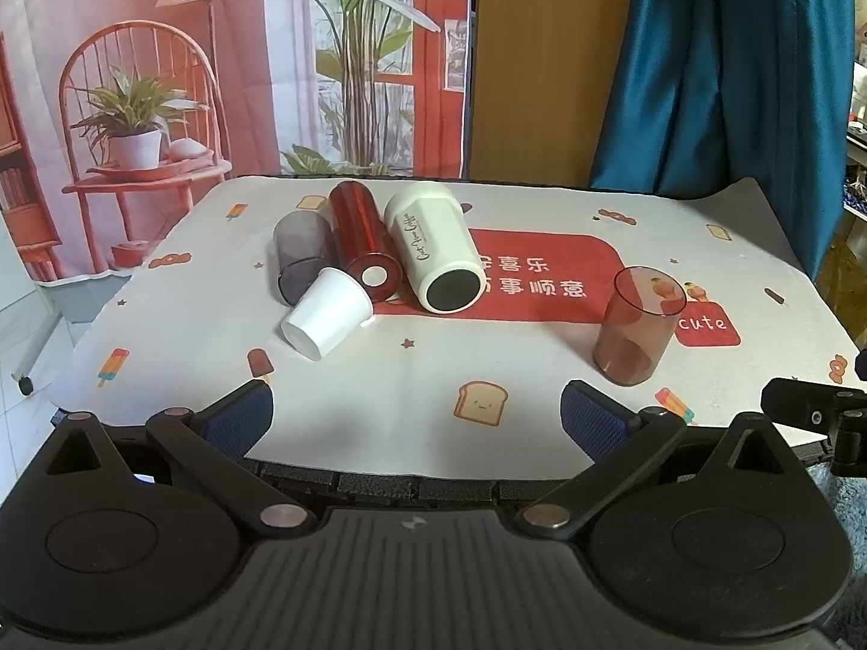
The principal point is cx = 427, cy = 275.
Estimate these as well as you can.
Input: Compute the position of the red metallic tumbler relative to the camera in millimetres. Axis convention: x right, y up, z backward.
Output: [-51, 31, -455]
